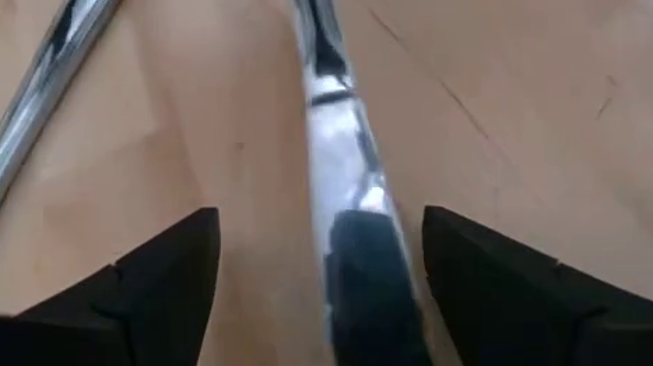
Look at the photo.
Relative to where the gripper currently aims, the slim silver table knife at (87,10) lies 3.3 inches left and 1.9 inches up.
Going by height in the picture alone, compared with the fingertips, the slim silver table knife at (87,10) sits higher.
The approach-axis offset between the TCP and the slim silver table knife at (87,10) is 3.2 inches.
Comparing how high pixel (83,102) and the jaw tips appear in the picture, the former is higher.
